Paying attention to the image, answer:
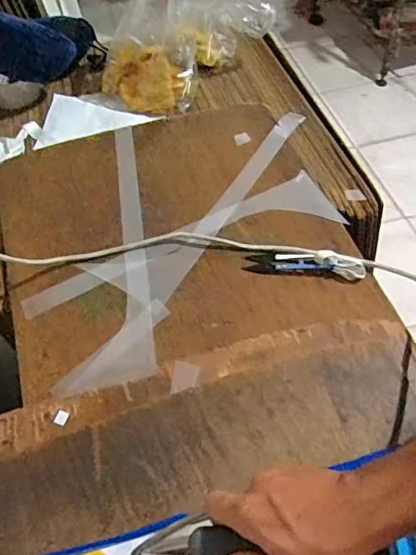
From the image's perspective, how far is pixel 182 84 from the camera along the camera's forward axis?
834 millimetres

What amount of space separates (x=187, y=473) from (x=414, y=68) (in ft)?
7.465

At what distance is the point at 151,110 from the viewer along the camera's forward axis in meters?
0.837

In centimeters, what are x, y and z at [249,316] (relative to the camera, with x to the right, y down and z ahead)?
(5.2, 4.8, 60.5)

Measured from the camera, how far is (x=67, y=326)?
613 millimetres

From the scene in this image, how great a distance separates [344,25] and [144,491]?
242.0cm

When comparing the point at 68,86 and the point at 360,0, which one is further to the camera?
the point at 360,0

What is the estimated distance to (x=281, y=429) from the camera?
521mm

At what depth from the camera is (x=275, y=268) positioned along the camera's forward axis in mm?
636

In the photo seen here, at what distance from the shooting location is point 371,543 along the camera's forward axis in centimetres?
32.1

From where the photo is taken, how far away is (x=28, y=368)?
591 mm

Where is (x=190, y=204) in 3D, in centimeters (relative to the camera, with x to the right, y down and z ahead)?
(-2.6, -10.7, 70.6)

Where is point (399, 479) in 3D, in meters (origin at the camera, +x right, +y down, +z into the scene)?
(0.124, 0.130, 0.318)

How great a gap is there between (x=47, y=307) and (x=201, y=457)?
0.887ft

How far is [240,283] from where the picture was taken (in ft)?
2.075

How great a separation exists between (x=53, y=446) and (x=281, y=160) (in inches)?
19.66

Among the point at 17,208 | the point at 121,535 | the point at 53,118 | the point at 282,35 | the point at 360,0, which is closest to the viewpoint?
the point at 121,535

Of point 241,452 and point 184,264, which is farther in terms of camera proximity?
point 184,264

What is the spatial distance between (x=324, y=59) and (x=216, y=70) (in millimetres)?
1716

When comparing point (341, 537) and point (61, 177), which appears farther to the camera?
point (61, 177)

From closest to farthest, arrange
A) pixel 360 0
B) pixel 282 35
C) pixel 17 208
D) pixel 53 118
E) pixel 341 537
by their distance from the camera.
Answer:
pixel 341 537
pixel 17 208
pixel 53 118
pixel 360 0
pixel 282 35

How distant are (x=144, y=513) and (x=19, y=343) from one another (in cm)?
25.8

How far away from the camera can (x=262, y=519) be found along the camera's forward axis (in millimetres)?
349
